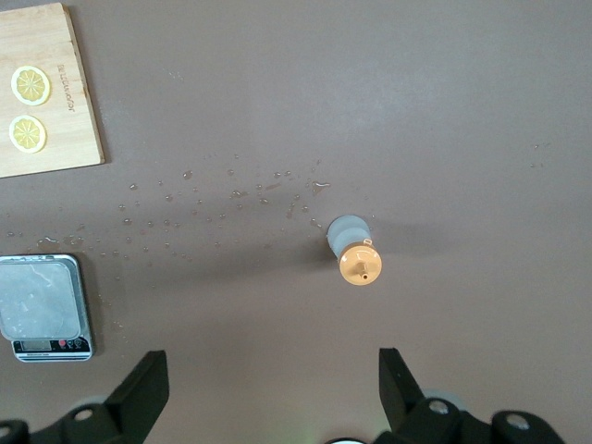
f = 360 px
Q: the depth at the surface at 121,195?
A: roughly 23.9 in
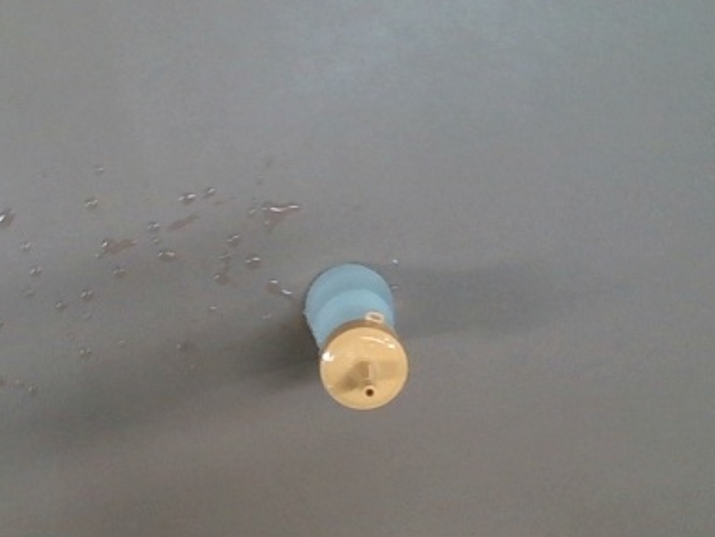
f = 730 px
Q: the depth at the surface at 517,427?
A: roughly 24.6 in
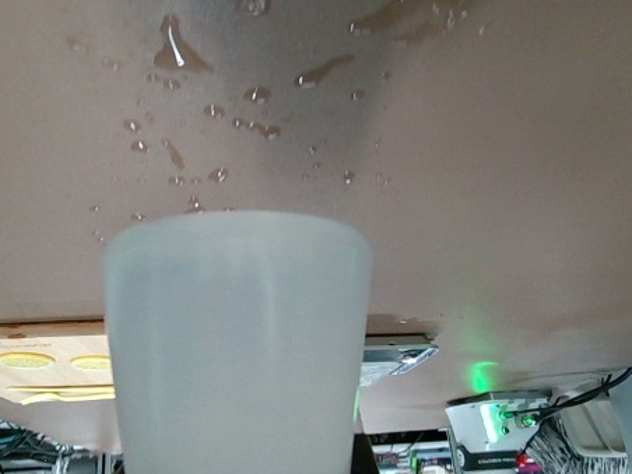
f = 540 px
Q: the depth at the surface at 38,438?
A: roughly 48.9 in
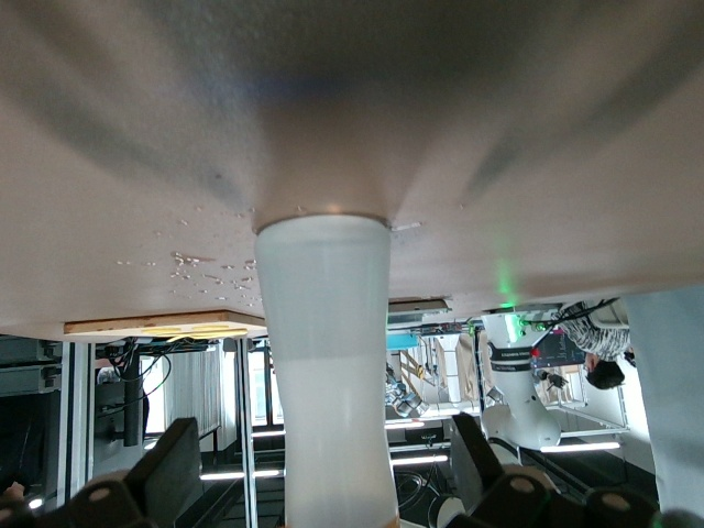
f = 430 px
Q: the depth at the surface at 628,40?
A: roughly 3.5 in
